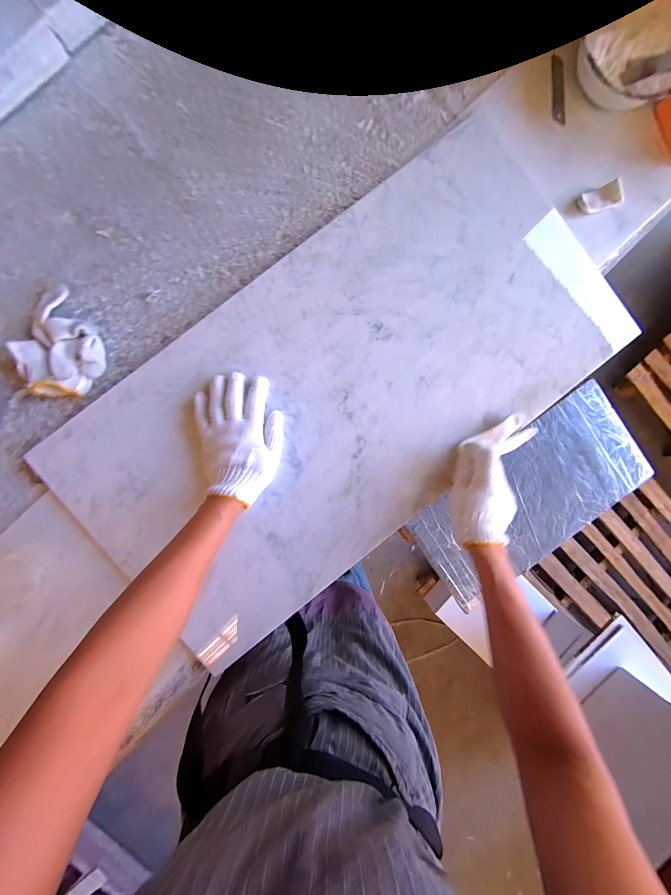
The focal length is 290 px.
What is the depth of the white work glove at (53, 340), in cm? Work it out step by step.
Opposite edges: (32, 312), (89, 391)
Real span ≈ 13.2 cm
Apparent span = √((89 - 32)² + (391 - 312)²) = 97 px
Depth = focal length · real span / apparent span = 290 · 13.2 / 97 = 39.5 cm
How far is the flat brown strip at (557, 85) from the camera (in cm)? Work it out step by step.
Opposite edges: (557, 54), (558, 124)
Real span ≈ 10.5 cm
Apparent span = √((558 - 557)² + (124 - 54)²) = 70 px
Depth = focal length · real span / apparent span = 290 · 10.5 / 70 = 43.5 cm
